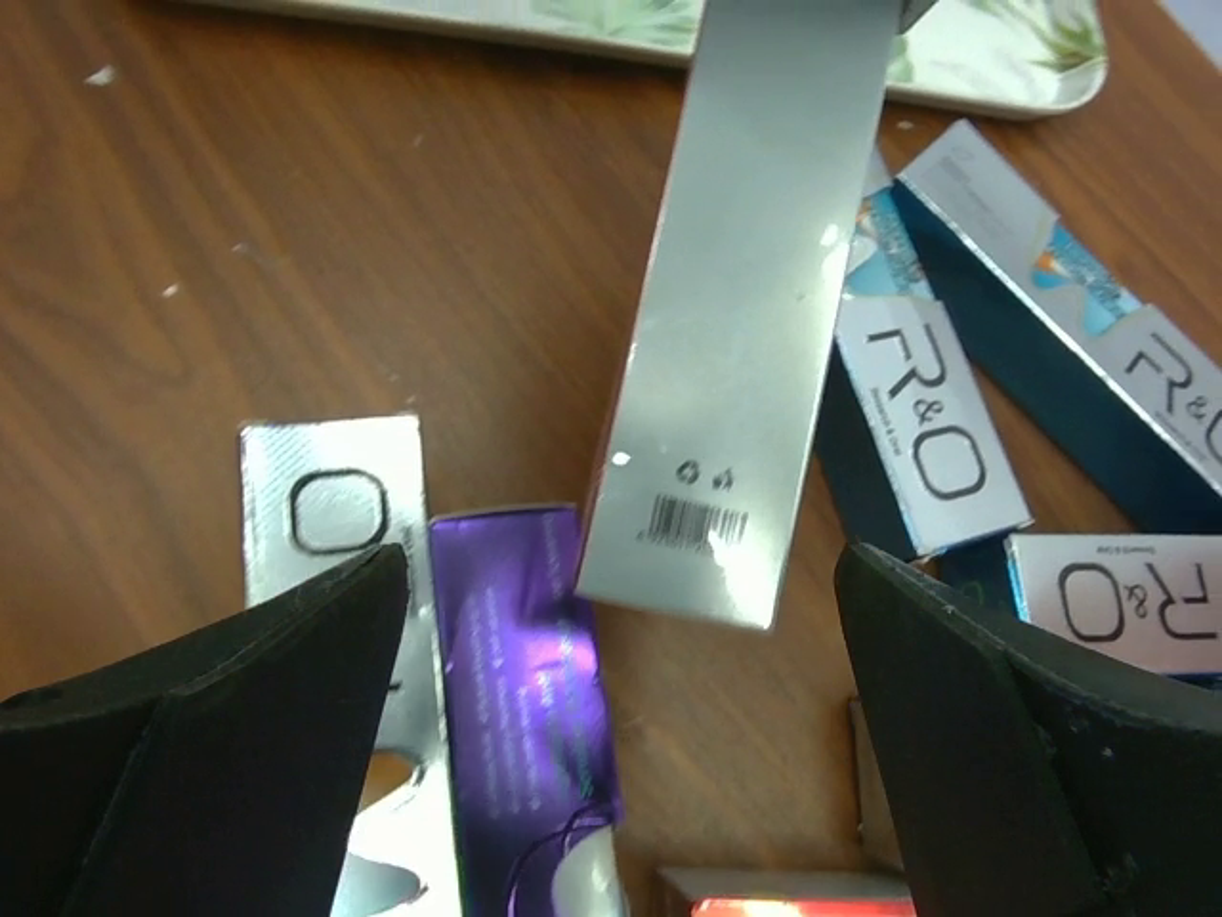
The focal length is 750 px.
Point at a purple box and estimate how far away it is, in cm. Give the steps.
Position in the image: (531, 744)
Edge pixels: (449, 722), (606, 706)
Apparent span = √((606 - 449)² + (722 - 706)²) = 158 px
Real span ≈ 4.0 cm
Depth = focal length · real span / apparent span = 750 · 4.0 / 158 = 19.0 cm
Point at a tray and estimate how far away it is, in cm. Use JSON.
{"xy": [1033, 62], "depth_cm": 36.5}
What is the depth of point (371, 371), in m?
0.25
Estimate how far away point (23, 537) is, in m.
0.22
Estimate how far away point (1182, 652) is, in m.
0.25
